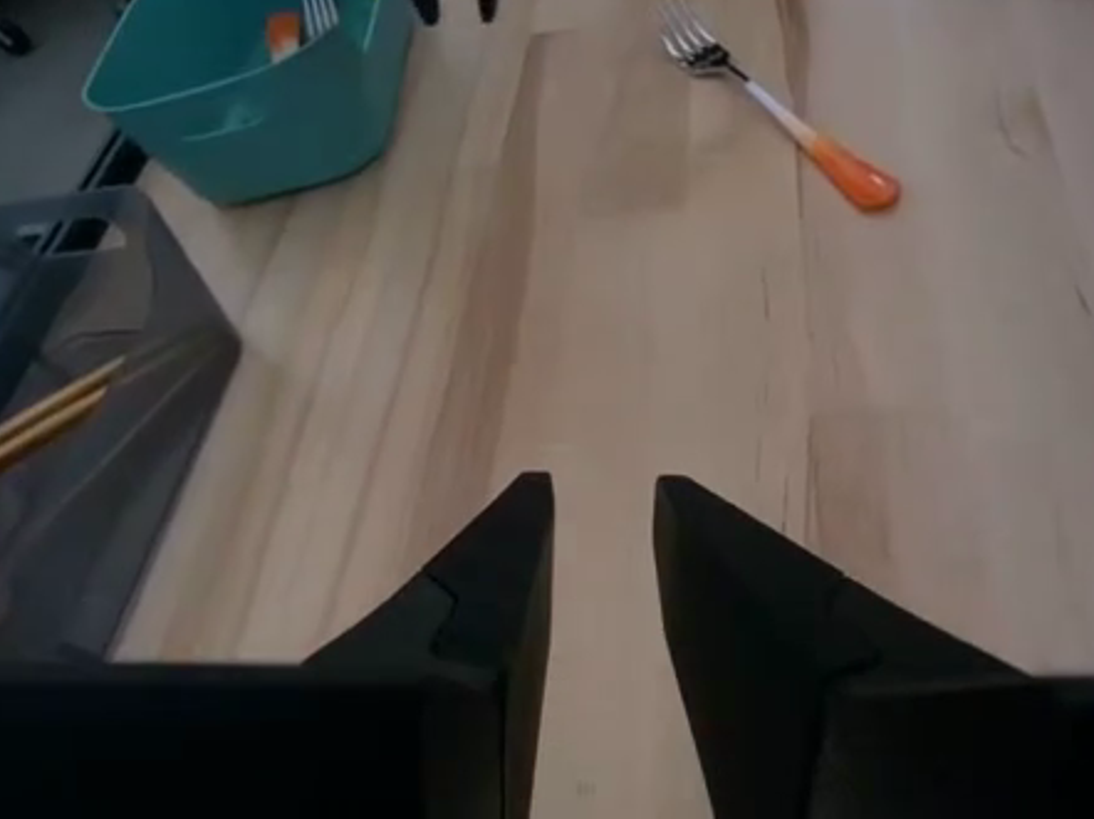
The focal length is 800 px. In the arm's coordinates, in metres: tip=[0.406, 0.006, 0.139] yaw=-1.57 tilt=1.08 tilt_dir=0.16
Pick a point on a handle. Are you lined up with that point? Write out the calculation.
Handle: at (865, 184)
Going straight down, the gripper lands at: (735, 785)
Offset right in the picture ≈ 0.084 m
Offset up in the picture ≈ 0.204 m
Picture right, in the arm's axes = (cos(yaw), sin(yaw)) = (cos(-1.57), sin(-1.57)) = (0.001, -1.000)
Picture up, in the arm's axes = (-sin(yaw), cos(yaw)) = (1.000, 0.001)
Move = offset right · picture right + offset up · picture up = 0.084 · (0.001, -1.000) + 0.204 · (1.000, 0.001) = (0.204, -0.084) m
Target = tip + move = (0.406, 0.006) + (0.204, -0.084) = (0.610, -0.078) m
Length of the move = √(0.204² + (-0.084)²) = 0.221 m
Lined up (within 0.02 m)? 0.221 ≥ 0.02, so no
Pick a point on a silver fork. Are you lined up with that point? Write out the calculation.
Silver fork: at (699, 53)
Going straight down, the gripper lands at: (735, 785)
Offset right in the picture ≈ 0.036 m, ignoring height (the point only appears left of the landing spot because of the viewpoint)
Offset up in the picture ≈ 0.320 m
Picture right, in the arm's axes = (cos(yaw), sin(yaw)) = (cos(-1.57), sin(-1.57)) = (0.001, -1.000)
Picture up, in the arm's axes = (-sin(yaw), cos(yaw)) = (1.000, 0.001)
Move = offset right · picture right + offset up · picture up = 0.036 · (0.001, -1.000) + 0.320 · (1.000, 0.001) = (0.320, -0.036) m
Target = tip + move = (0.406, 0.006) + (0.320, -0.036) = (0.726, -0.030) m
Length of the move = √(0.320² + (-0.036)²) = 0.322 m
Lined up (within 0.02 m)? 0.322 ≥ 0.02, so no
